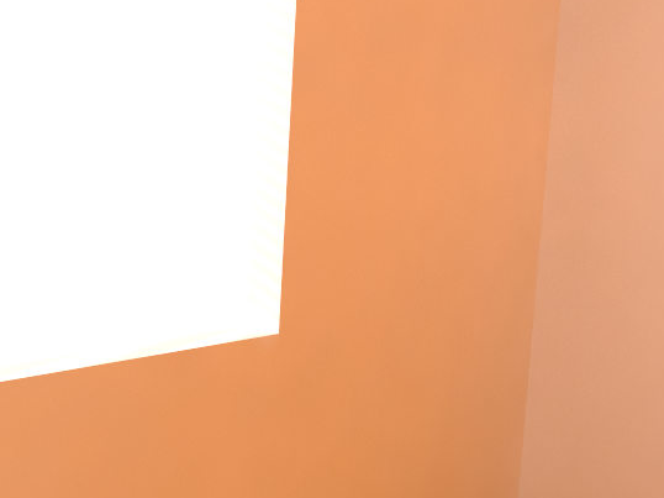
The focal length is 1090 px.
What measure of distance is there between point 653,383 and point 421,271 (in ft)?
2.64

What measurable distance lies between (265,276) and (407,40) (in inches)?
27.4

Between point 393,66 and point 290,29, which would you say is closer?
point 290,29

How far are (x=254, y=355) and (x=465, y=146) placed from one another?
900 mm

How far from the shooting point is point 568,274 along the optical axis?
326cm

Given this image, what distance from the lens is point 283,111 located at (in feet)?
7.98

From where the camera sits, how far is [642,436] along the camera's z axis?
313 centimetres

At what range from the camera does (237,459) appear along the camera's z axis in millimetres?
2434

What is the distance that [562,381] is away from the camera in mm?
3297

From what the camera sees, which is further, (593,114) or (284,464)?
(593,114)

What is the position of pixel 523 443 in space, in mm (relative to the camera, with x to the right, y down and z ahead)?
(604, 611, 3401)

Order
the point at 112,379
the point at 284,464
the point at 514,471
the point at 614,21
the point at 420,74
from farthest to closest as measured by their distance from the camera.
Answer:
the point at 514,471
the point at 614,21
the point at 420,74
the point at 284,464
the point at 112,379

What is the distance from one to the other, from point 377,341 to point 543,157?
35.2 inches

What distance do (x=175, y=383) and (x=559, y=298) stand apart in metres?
1.44

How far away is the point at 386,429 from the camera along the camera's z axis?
9.33 ft

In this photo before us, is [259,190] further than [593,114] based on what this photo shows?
No

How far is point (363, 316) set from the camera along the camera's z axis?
2707mm

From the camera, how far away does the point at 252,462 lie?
8.11ft

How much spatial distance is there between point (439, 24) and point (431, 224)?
20.3 inches

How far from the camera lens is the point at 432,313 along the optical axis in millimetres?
2931

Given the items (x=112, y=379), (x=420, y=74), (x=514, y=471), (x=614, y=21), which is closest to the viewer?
(x=112, y=379)

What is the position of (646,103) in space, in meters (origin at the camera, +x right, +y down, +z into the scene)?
(0.90, -0.42, 3.07)

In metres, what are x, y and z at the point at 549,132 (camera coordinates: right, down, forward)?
(0.66, -0.35, 3.28)
